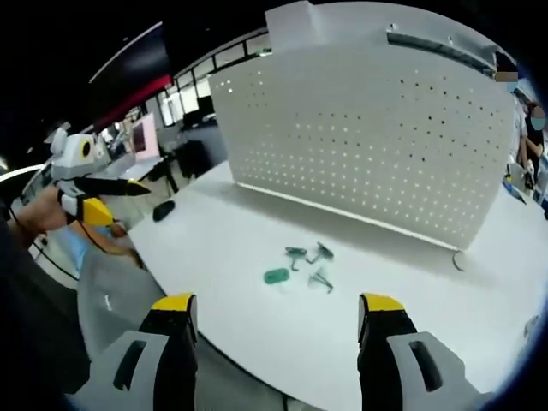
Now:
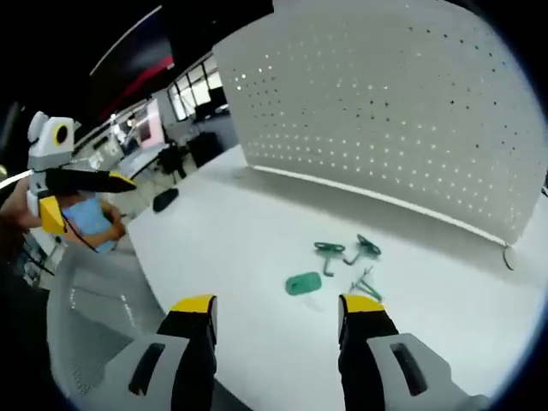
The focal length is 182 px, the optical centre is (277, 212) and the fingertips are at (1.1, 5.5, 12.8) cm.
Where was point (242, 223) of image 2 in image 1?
[230, 232]
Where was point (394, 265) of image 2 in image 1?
[344, 264]
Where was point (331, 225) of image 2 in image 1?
[298, 234]
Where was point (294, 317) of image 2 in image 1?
[268, 301]
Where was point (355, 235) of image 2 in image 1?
[315, 242]
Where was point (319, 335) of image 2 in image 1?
[286, 315]
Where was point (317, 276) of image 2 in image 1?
[287, 270]
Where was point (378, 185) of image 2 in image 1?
[347, 205]
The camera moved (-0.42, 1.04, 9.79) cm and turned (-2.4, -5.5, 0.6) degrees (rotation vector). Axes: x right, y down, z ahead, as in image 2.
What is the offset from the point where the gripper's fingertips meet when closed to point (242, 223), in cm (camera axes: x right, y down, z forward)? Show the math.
Same point in image 1: (230, 232)
Lens distortion: small
Without the rotation = (230, 232) rotated by (2.4, 5.5, -0.6) degrees = (249, 224)
Shift in x = 249 - 242 = 7 px, too small to triangulate
Estimated depth: about 33.5 cm
Right of the camera = (x - centre x) * depth / focal length = (242 - 277) * 33.5 / 182 = -6.4 cm
Down from the camera = (y - centre y) * depth / focal length = (223 - 212) * 33.5 / 182 = 2.0 cm
From the fingertips = (right, down, depth) - fingertips = (-6.4, 2.0, 33.5) - (1.1, 5.5, 12.8) = (-7.5, -3.5, 20.7) cm
If I closed now, would that point be between the fingertips? no
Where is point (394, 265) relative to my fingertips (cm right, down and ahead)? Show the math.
Same point in image 1: (344, 264)
Lens distortion: too large to triangulate
Estimated depth: about 20.2 cm
Right of the camera: about 15.9 cm
Down from the camera: about 7.2 cm
From the fingertips = (right, down, depth) - fingertips = (15.9, 7.2, 20.2) - (1.1, 5.5, 12.8) = (14.8, 1.7, 7.4) cm
If I closed now, would that point be between the fingertips? no
